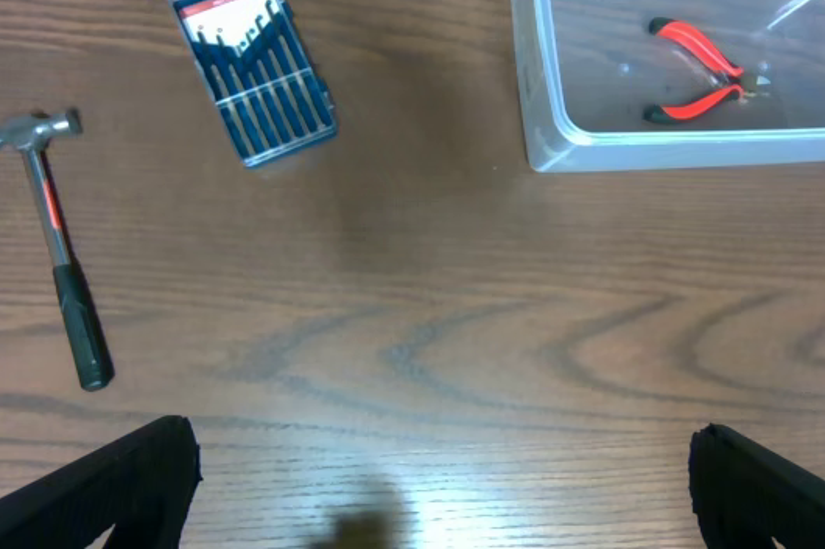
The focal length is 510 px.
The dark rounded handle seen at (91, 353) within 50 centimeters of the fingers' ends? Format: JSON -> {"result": true}
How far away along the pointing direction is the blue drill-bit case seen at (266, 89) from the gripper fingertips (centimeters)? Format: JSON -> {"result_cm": 29.3}
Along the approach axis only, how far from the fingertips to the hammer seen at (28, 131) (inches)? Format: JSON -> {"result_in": 10.3}
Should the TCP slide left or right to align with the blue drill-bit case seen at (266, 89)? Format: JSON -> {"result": "left"}
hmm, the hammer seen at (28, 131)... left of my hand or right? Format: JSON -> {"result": "left"}
